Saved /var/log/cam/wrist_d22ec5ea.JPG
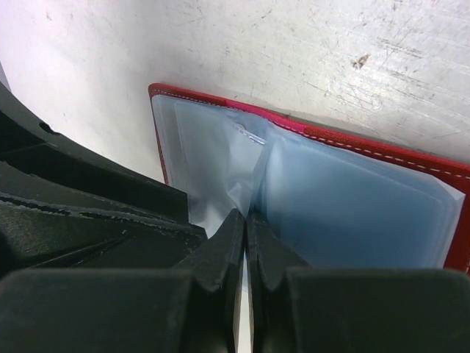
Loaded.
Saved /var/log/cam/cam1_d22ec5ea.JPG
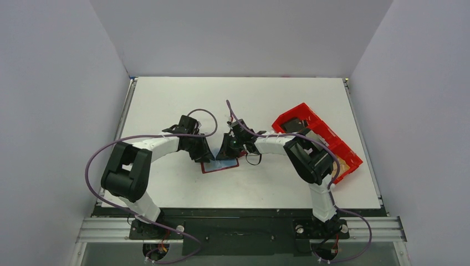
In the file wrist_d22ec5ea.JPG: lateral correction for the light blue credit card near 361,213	right
